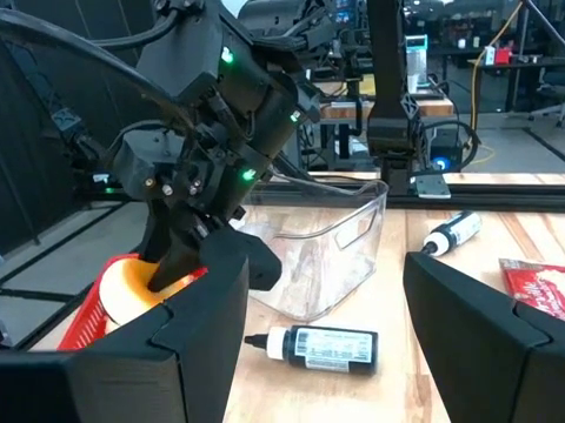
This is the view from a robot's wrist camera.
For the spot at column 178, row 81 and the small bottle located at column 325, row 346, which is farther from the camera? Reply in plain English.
The small bottle located at column 325, row 346 is deeper.
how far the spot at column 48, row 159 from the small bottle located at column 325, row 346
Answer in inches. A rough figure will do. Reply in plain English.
Roughly 114 in in a straight line.
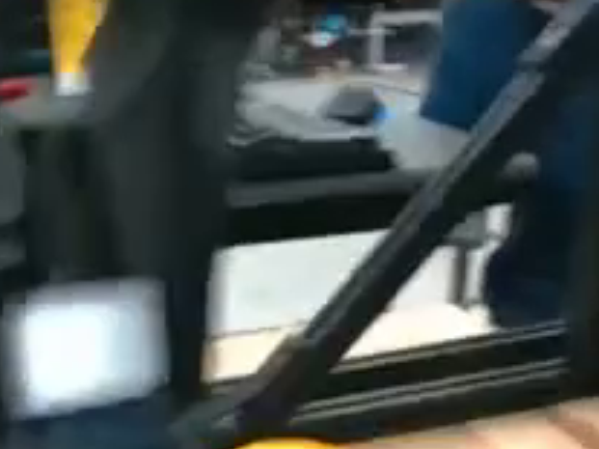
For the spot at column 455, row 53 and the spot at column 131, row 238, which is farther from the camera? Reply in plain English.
The spot at column 455, row 53 is deeper.
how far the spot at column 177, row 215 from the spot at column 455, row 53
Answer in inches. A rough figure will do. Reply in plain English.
Roughly 41 in in a straight line.
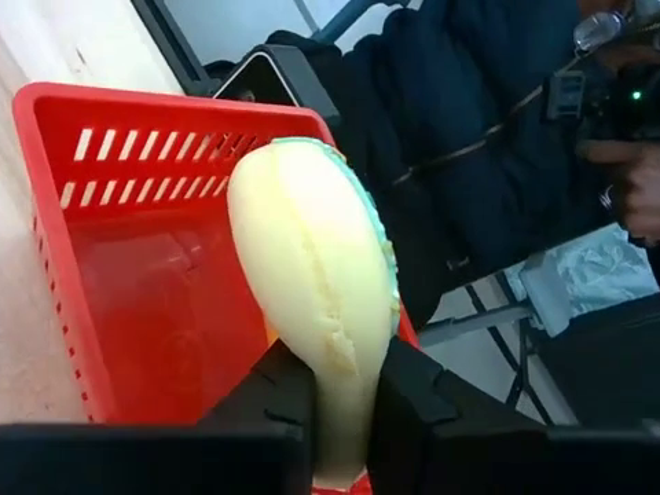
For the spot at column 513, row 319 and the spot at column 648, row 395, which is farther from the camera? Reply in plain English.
The spot at column 648, row 395 is deeper.
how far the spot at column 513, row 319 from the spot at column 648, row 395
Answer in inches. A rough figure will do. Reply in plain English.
Roughly 67 in in a straight line.
